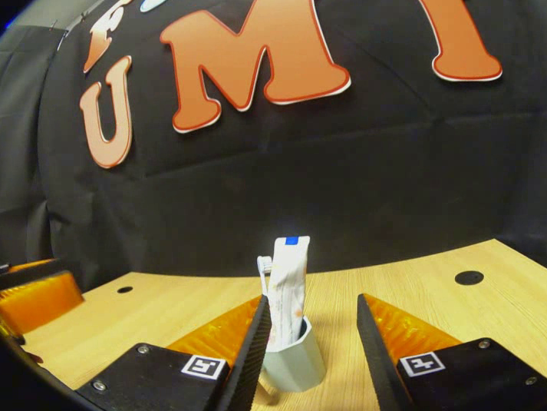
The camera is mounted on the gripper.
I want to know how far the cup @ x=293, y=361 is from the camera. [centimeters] About 17.4cm from the camera.
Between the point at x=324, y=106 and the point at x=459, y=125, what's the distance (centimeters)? That's roughly 24.2cm.
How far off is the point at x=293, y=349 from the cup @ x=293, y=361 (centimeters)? Approximately 1.6cm.
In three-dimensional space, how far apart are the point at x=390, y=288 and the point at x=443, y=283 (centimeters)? It's about 9.3cm.
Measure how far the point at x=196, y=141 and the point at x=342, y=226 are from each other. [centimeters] The distance is about 34.6cm.
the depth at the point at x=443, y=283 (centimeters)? The point at x=443, y=283 sits about 31.2cm away.
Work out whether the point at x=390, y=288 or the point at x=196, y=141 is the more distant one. I'd go with the point at x=196, y=141.
